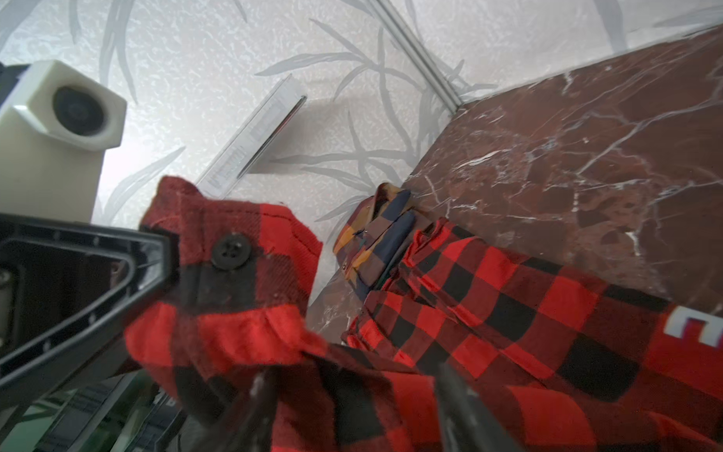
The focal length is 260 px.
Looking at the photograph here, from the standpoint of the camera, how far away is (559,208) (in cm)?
33.3

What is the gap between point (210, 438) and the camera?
0.203 feet

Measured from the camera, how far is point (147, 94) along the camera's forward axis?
1.910ft

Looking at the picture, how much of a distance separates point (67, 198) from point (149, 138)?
61.1 centimetres

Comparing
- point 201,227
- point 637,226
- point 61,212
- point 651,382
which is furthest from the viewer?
point 637,226

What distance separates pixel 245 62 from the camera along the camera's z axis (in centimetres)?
62.9

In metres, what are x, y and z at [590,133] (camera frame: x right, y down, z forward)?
(0.307, -0.116, 0.364)

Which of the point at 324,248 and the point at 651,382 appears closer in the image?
the point at 651,382

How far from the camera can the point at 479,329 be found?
28.9cm

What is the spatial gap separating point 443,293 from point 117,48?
80.1 centimetres

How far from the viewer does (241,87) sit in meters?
0.637

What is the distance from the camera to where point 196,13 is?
0.581m

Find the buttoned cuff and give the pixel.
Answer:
(231, 249)

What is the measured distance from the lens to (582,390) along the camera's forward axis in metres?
0.205

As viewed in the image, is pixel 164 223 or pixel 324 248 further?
pixel 324 248

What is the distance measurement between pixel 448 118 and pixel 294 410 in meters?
0.866

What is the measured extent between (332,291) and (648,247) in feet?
1.810

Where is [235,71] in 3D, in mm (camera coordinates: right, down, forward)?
(-308, -350, 626)
